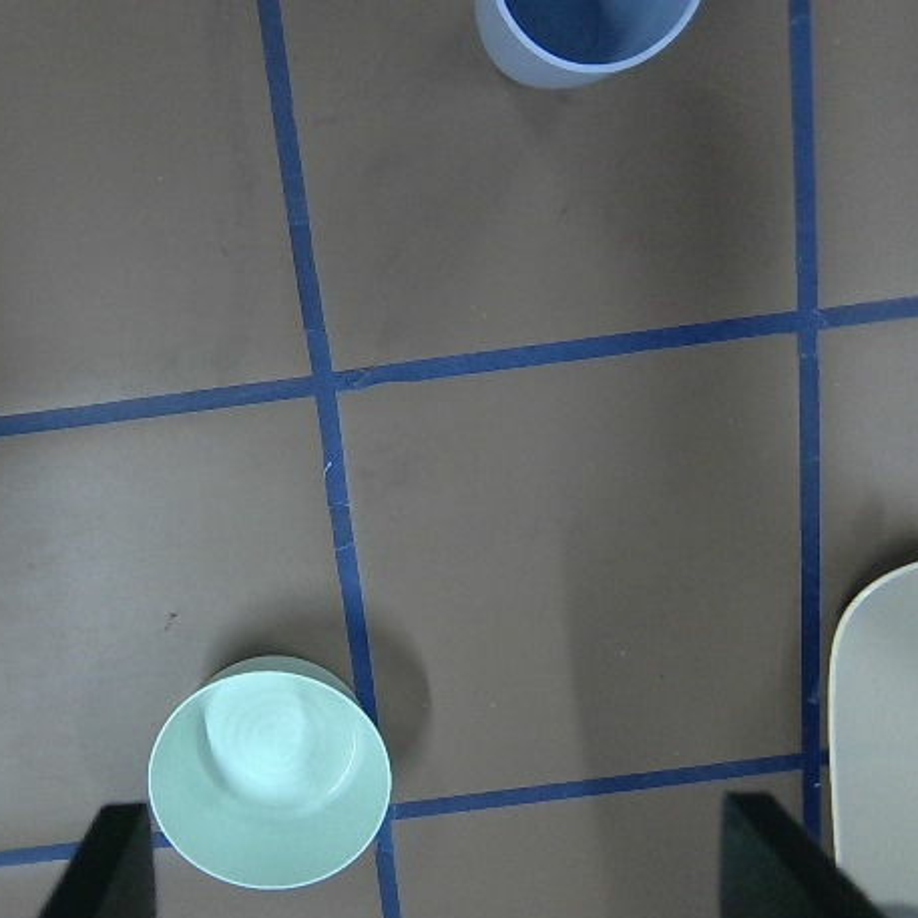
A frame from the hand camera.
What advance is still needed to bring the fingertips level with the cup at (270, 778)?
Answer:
331 millimetres
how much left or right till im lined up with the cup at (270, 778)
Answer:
left 62 millimetres
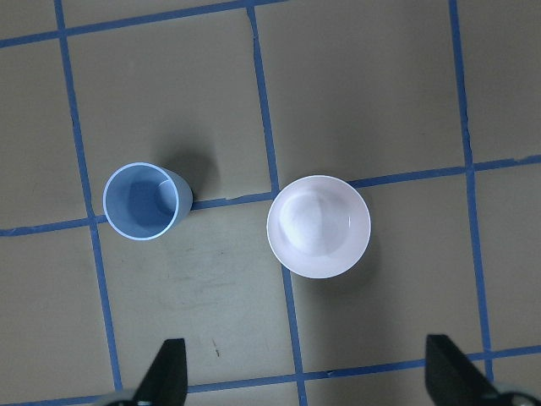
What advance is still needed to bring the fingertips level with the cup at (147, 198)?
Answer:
332 millimetres
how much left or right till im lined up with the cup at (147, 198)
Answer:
left 171 millimetres
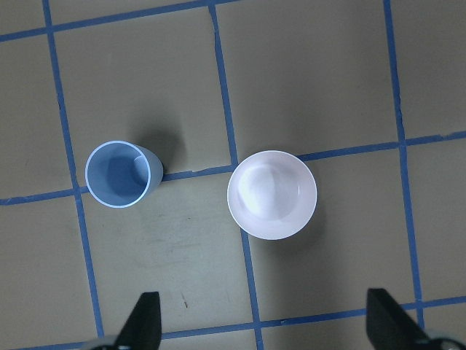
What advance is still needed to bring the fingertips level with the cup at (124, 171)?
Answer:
332 millimetres
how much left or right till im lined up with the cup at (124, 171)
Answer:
left 175 millimetres
